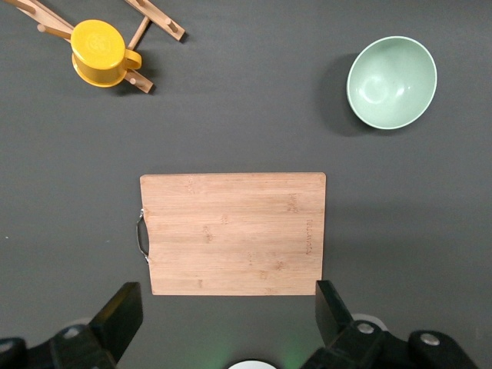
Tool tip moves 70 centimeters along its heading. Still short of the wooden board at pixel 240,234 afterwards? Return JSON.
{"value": false}
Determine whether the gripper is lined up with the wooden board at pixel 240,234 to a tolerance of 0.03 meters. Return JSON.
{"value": false}
